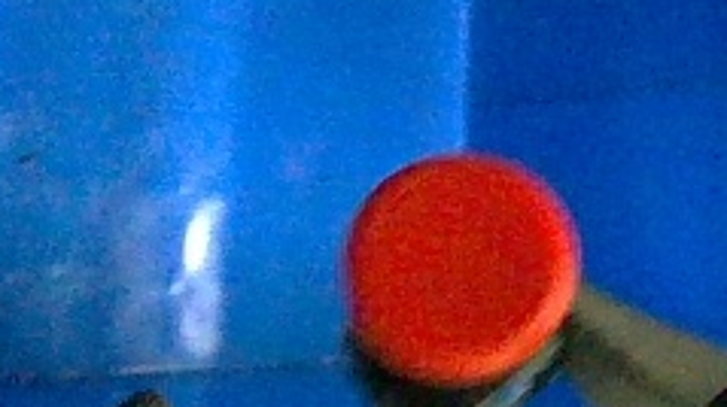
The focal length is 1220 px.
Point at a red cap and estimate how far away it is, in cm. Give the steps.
Pixel: (463, 250)
Opposite edges: (348, 271), (579, 271)
Size in pixels = 579 - 348 = 231 px
True size ~ 3.6 cm
Depth = focal length * true size / size in pixels = 1220 * 3.6 / 231 = 19.0 cm
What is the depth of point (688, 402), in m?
0.205
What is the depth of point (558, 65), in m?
0.555
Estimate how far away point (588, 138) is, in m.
0.542
